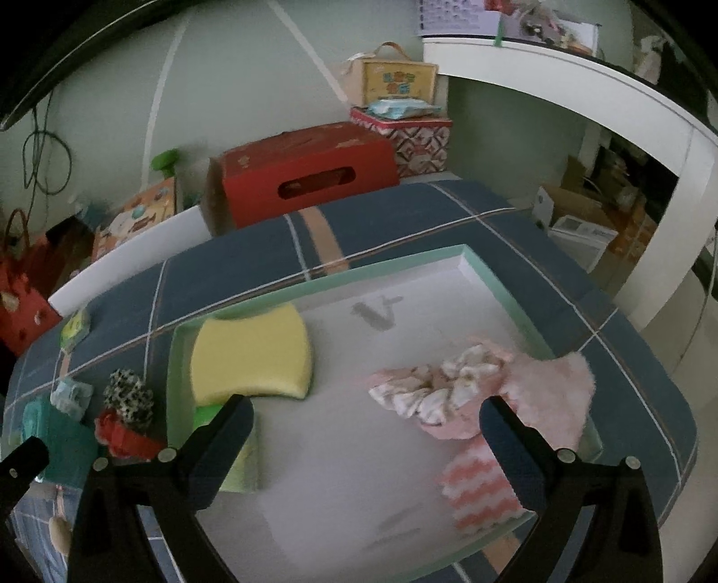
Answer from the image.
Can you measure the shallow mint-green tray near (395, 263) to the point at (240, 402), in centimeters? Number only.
19.5

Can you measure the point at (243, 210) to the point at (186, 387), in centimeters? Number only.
34.7

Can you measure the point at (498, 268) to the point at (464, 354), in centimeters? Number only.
15.2

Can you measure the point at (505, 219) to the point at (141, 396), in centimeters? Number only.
47.4

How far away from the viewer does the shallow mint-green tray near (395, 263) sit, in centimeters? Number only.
25.2

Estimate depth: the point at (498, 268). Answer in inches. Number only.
10.9

